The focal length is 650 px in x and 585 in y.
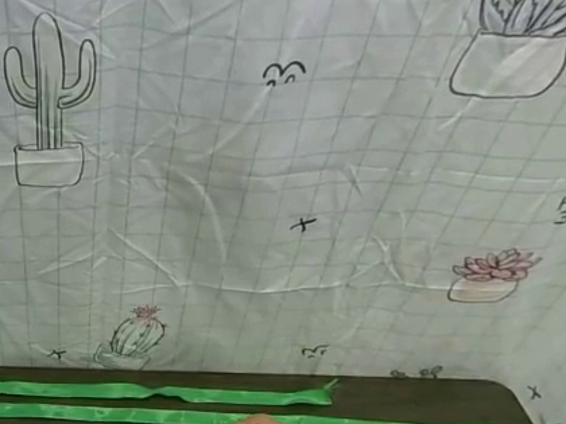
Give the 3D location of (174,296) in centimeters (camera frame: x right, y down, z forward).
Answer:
(-10.7, 9.5, 67.8)

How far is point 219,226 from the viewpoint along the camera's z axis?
2.037 ft

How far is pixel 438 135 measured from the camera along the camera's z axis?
62.2 cm

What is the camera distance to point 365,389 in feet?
2.639

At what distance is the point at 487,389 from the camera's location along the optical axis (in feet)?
2.835

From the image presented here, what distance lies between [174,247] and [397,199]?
20.5 cm

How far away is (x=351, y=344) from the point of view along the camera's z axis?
788 millimetres

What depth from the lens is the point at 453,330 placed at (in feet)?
2.585

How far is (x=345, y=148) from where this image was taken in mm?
605

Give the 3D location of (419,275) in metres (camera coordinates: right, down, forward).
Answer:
(0.130, 0.073, 0.724)

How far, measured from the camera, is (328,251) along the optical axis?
0.684 m

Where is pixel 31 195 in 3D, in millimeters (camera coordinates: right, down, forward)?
(-215, -21, 549)

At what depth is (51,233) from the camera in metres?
0.584
